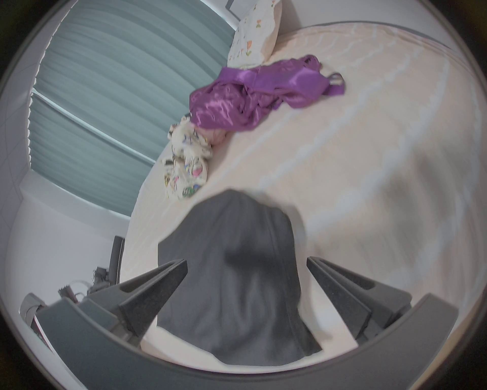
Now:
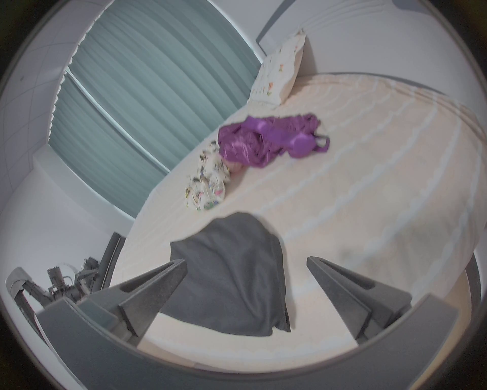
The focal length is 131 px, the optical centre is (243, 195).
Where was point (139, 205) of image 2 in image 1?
[133, 204]
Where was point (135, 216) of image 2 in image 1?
[130, 216]
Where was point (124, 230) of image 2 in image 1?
[124, 232]
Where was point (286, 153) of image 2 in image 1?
[283, 104]
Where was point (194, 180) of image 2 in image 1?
[167, 163]
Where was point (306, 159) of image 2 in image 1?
[315, 106]
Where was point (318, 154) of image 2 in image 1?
[332, 98]
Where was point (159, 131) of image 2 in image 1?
[138, 122]
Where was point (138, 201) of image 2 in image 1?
[132, 200]
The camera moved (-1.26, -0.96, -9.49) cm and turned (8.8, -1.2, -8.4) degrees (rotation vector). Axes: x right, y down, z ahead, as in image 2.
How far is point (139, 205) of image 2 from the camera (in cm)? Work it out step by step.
Same point in image 1: (133, 204)
Lens distortion: too large to triangulate
Estimated depth: about 208.6 cm
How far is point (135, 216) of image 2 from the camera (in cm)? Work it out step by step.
Same point in image 1: (130, 216)
Lens distortion: too large to triangulate
Estimated depth: about 224.0 cm
